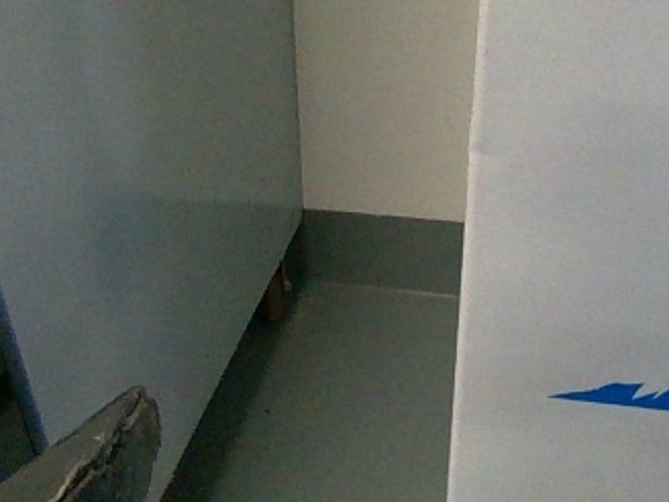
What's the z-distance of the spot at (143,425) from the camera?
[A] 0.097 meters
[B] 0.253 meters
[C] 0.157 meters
[A]
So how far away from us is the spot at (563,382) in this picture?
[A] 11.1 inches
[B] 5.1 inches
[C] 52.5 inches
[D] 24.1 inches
[A]
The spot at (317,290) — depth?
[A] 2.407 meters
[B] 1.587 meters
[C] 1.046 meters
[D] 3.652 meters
[C]
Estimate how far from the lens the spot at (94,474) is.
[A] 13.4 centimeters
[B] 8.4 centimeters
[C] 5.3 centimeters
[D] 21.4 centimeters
[B]
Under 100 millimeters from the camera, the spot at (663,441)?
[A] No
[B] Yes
[A]
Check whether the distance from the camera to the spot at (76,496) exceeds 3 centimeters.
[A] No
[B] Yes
[B]
